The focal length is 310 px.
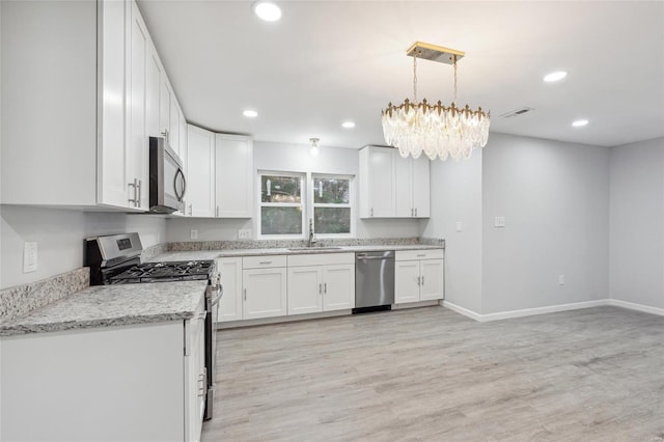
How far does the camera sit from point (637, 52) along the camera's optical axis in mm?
2041

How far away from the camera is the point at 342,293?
13.0 ft

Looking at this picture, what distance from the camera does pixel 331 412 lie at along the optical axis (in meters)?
1.98

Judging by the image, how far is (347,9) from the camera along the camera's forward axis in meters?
1.61

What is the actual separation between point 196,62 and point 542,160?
424 cm

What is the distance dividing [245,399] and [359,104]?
2629mm

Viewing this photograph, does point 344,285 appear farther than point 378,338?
Yes

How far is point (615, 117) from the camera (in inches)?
130

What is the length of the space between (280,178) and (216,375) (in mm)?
2706

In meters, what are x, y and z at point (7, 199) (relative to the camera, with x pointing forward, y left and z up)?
(1.13, 1.19, 0.08)

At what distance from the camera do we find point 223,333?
135 inches

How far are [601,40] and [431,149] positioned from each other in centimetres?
116

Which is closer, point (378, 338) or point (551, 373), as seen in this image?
point (551, 373)

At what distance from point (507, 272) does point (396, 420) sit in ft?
9.05

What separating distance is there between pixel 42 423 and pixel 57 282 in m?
0.59

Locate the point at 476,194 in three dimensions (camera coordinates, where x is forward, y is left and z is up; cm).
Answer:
(381, -179, 33)

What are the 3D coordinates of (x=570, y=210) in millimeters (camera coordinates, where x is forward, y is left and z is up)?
(4277, -3311, 151)

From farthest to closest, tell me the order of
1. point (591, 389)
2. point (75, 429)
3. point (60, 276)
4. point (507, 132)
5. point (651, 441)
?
point (507, 132) > point (591, 389) > point (651, 441) > point (60, 276) > point (75, 429)

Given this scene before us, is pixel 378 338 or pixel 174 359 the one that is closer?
pixel 174 359

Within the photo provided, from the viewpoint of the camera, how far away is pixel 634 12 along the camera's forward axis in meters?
1.65

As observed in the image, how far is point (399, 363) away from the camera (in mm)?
2650

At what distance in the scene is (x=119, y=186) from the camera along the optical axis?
1392mm

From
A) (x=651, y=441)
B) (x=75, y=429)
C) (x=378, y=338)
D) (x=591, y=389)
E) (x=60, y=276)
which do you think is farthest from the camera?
(x=378, y=338)
